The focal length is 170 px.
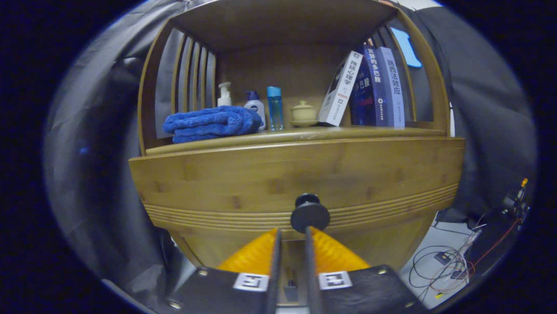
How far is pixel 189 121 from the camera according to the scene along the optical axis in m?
0.265

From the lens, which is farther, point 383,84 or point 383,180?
point 383,84

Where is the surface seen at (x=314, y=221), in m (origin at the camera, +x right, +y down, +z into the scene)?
(0.033, 0.069, 0.145)

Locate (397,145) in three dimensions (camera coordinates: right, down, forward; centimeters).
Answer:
(16.3, -2.1, 19.0)

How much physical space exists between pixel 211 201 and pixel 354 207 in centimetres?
19.8

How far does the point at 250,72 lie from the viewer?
0.526 metres

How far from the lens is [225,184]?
0.211 m

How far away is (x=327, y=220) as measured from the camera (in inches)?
5.66

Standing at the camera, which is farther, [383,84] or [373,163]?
[383,84]

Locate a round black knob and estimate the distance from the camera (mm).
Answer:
[310, 213], 146 mm

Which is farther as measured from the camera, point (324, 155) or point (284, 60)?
point (284, 60)

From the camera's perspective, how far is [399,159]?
191mm

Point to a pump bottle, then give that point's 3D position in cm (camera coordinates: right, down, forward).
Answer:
(225, 95), at (-16.8, -21.9, 47.3)

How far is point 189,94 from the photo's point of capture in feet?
1.198

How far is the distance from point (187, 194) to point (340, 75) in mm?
458

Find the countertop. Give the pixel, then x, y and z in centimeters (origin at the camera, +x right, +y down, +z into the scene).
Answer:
(404,134), at (18.5, -4.3, 19.7)

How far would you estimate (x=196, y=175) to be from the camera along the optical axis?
0.700 feet

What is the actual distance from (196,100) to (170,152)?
257 millimetres

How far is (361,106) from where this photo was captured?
16.39 inches

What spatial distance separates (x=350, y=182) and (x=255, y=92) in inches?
16.27

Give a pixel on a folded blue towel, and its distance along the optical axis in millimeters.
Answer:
[212, 123], 269 millimeters

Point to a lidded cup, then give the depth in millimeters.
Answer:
[304, 113], 433 millimeters
